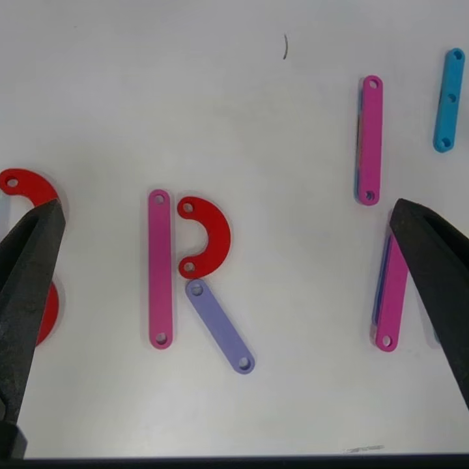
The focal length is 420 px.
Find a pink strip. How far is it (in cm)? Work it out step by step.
Position in the image: (160, 266)
Endpoints: (160, 189), (161, 348)
Size in the image = √((161 - 160)² + (348 - 189)²) = 159 px
Actual size ≈ 13.0 cm
Distance = focal length × actual size / size in the image = 420 × 13.0 / 159 = 34.3 cm
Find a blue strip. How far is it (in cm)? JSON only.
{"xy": [455, 57], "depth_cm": 44.1}
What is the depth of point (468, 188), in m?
0.416
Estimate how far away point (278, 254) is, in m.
0.367
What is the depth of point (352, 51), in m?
0.423
